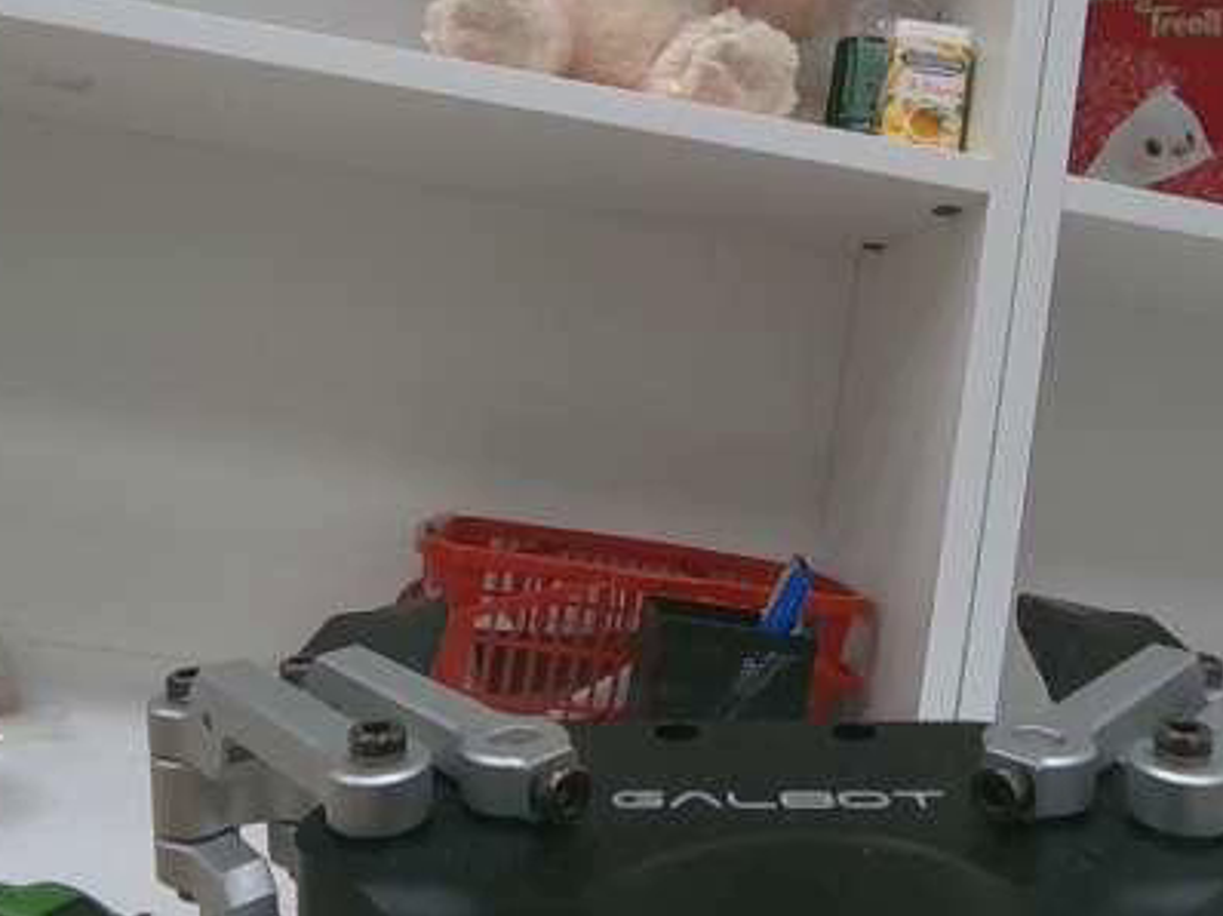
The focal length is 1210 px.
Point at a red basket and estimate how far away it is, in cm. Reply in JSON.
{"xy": [545, 600], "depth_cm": 60.1}
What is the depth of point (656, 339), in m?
0.807
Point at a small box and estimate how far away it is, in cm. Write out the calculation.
Position in the image: (932, 56)
Edges: (886, 77), (968, 89)
Apparent size = √((968 - 886)² + (89 - 77)²) = 83 px
Real size ≈ 4.4 cm
Distance = focal length · real size / apparent size = 1210 · 4.4 / 83 = 64.1 cm
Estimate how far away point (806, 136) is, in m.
0.580
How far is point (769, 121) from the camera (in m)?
0.579
